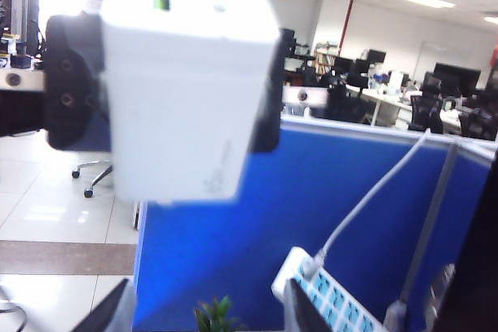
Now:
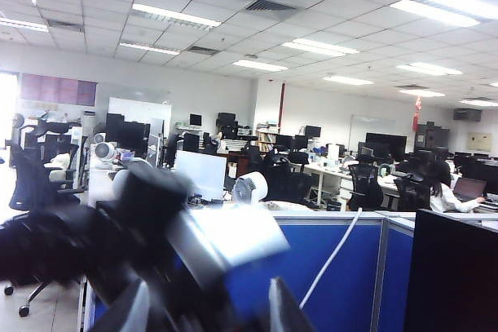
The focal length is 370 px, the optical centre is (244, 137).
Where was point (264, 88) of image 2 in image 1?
[329, 3]
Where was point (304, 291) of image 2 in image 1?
[353, 203]
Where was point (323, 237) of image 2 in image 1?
[382, 154]
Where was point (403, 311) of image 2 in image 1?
[455, 237]
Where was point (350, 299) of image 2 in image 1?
[400, 219]
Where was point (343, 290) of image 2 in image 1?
[394, 209]
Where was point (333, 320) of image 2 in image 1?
[378, 236]
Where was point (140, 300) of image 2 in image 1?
on the gripper
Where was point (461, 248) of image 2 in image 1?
out of view
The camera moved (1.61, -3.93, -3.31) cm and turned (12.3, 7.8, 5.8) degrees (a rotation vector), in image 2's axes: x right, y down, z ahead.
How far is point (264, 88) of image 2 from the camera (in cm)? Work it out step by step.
Same point in image 1: (329, 3)
Lens distortion: small
Without the rotation = (329, 3) rotated by (-12.3, -7.8, -5.8) degrees = (265, 84)
Disparity in y = 84 - 88 = -4 px, too small to triangulate
Estimated depth ≈ 679.1 cm
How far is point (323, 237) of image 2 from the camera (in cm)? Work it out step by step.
Same point in image 1: (382, 154)
Lens distortion: small
Without the rotation = (382, 154) rotated by (-12.3, -7.8, -5.8) degrees = (335, 222)
Disparity in y = 222 - 237 = -15 px
Pixels from centre = 222 - 137 = 85 px
Depth = (focal length · move down - pixels from centre · move ahead) / disparity = (370 · (-3.93) - 85 · (-3.31)) / (-15) = (-1454.1 - (-281.35)) / (-15) = -1172.75 / (-15) = 78.2 cm
